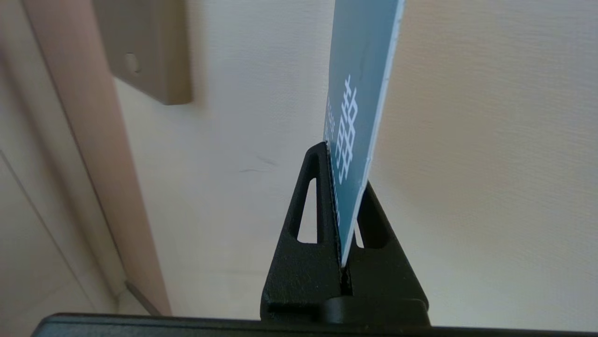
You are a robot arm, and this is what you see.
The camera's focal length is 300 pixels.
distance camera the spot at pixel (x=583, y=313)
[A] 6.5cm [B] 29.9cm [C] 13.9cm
C
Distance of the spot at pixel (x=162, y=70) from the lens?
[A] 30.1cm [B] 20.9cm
B
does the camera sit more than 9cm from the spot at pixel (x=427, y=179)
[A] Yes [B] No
A
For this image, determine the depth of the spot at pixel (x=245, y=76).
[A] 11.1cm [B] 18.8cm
B
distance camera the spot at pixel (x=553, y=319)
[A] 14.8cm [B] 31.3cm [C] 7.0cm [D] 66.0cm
A
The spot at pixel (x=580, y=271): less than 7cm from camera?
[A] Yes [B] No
B
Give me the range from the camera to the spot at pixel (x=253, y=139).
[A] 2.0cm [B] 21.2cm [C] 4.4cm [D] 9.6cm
B
